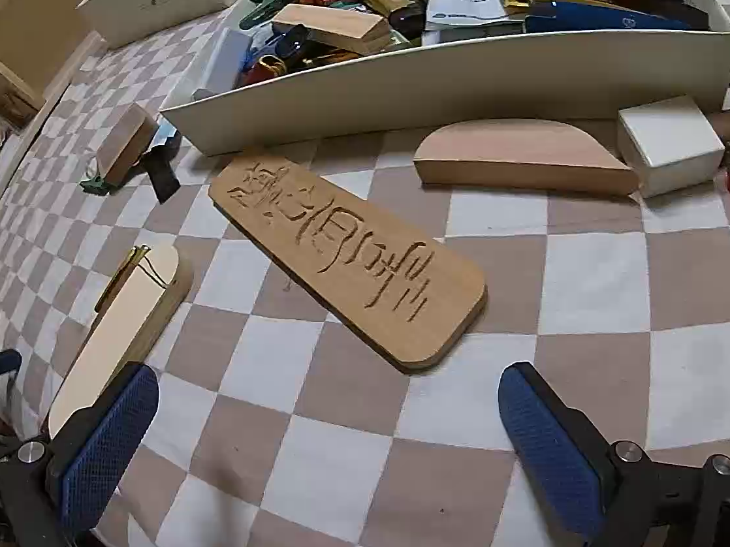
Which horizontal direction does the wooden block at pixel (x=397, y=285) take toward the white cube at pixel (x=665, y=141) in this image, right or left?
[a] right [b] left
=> a
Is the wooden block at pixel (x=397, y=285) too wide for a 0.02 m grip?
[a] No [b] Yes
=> b
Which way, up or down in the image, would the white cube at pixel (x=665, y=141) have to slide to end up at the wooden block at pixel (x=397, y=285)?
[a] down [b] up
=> a
